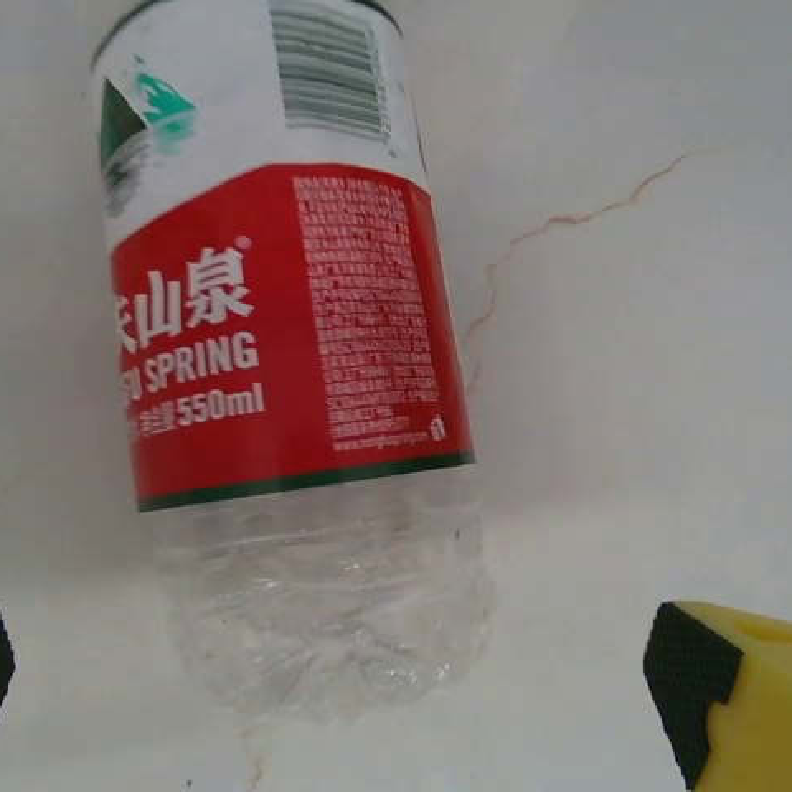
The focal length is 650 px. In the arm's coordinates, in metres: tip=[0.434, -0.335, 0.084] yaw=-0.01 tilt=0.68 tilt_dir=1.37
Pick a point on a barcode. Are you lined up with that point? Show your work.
Barcode: pixel (334, 63)
Spot straight below the gripper: (312, 625)
Offset right in the image ≈ 0.004 m
Offset up in the image ≈ 0.096 m
Image right, in the arm's axes = (cos(yaw), sin(yaw)) = (cos(-0.01), sin(-0.01)) = (1.000, -0.010)
Image up, in the arm's axes = (-sin(yaw), cos(yaw)) = (0.010, 1.000)
Move = offset right × image right + offset up × image up = 0.004 × (1.000, -0.010) + 0.096 × (0.010, 1.000) = (0.005, 0.096) m
New position = tip + move = (0.434, -0.335) + (0.005, 0.096) = (0.439, -0.239) m
Distance to move = √(0.005² + 0.096²) = 0.096 m
Lined up (within 0.02 m)? 0.096 ≥ 0.02, so no
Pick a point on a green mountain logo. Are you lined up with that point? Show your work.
Green mountain logo: pixel (142, 113)
Spot straight below the gripper: (312, 625)
Offset right in the image ≈ -0.030 m
Offset up in the image ≈ 0.089 m
Image right, in the arm's axes = (cos(yaw), sin(yaw)) = (cos(-0.01), sin(-0.01)) = (1.000, -0.010)
Image up, in the arm's axes = (-sin(yaw), cos(yaw)) = (0.010, 1.000)
Move = offset right × image right + offset up × image up = -0.030 × (1.000, -0.010) + 0.089 × (0.010, 1.000) = (-0.029, 0.089) m
New position = tip + move = (0.434, -0.335) + (-0.029, 0.089) = (0.405, -0.246) m
Distance to move = √((-0.029)² + 0.089²) = 0.094 m
Lined up (within 0.02 m)? 0.094 ≥ 0.02, so no
